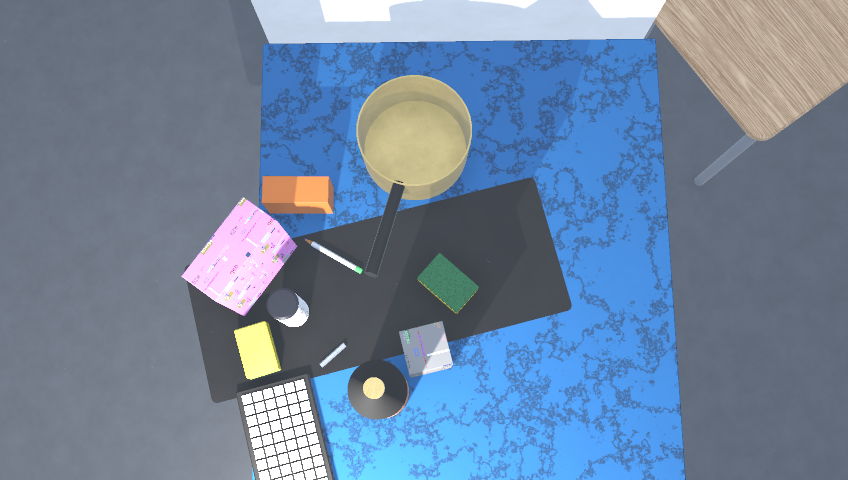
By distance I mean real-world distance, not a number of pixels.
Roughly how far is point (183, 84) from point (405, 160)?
47.06 inches

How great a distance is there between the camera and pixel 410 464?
1.491m

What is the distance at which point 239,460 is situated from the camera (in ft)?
7.623

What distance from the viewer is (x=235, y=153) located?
2.490 meters

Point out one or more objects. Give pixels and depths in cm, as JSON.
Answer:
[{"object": "can", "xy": [287, 307], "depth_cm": 140.9}, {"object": "box", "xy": [241, 258], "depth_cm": 134.1}]

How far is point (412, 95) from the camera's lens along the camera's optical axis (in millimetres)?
1589

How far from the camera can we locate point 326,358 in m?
1.519

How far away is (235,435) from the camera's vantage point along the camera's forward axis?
2.336 meters

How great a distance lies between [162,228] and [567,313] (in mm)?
1359

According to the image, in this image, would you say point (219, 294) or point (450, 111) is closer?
point (219, 294)

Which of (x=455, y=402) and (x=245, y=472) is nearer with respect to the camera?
(x=455, y=402)

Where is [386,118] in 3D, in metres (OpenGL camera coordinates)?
(-0.070, 0.226, -1.607)

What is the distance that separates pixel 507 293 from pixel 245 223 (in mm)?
487

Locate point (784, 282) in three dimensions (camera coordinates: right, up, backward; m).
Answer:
(1.007, -0.119, -2.411)

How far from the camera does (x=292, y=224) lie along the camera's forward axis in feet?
5.162

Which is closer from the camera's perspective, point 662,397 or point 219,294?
point 219,294

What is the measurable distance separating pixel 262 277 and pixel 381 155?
317 mm

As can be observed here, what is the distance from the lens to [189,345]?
238.4cm
